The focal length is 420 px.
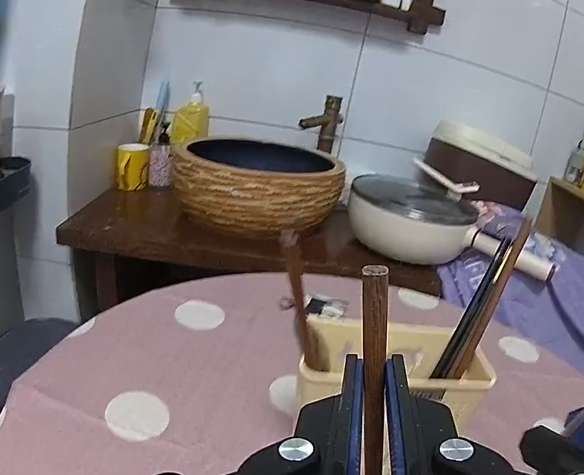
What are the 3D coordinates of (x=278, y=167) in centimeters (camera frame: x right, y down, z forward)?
(-3.6, -17.9, 108.3)

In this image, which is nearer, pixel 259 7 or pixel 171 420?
pixel 171 420

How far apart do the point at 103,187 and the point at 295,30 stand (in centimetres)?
63.9

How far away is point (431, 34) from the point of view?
104.1cm

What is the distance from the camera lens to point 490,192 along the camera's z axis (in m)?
0.953

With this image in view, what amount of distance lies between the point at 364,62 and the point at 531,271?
2.324 ft

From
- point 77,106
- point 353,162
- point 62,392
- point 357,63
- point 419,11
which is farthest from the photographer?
point 353,162

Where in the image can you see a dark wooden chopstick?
[372,466]

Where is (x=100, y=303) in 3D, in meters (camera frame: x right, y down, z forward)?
(-0.424, 0.136, 0.851)

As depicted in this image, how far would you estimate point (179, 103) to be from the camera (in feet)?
3.693

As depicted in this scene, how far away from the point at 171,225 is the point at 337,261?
1.144 ft

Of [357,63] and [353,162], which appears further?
[353,162]

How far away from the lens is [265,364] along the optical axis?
0.496 meters

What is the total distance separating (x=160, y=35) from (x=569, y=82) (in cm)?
123.6

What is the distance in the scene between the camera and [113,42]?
2.777 feet

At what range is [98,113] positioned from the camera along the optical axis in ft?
2.859

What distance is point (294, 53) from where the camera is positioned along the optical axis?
1075 millimetres

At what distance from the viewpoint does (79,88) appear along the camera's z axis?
0.759 m
